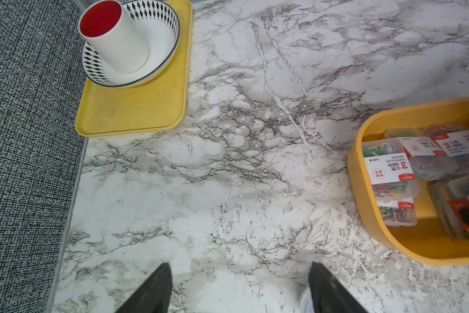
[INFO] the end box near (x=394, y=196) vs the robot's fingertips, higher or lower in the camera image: Higher.
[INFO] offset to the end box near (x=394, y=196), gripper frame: Right 0.19 m, down 0.05 m, forward 0.12 m.
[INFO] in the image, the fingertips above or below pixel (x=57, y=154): Below.
